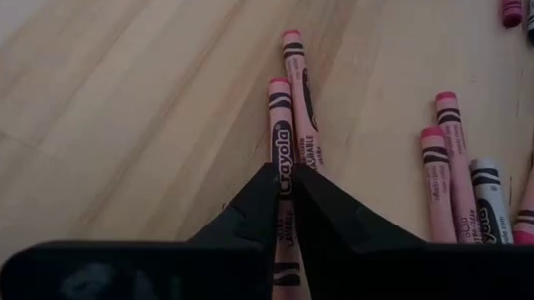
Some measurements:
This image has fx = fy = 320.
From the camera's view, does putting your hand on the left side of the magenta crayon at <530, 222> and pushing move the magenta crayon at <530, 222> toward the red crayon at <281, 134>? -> no
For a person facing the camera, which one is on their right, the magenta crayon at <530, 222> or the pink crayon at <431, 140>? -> the pink crayon
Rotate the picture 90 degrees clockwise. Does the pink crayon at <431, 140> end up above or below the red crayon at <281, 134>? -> below
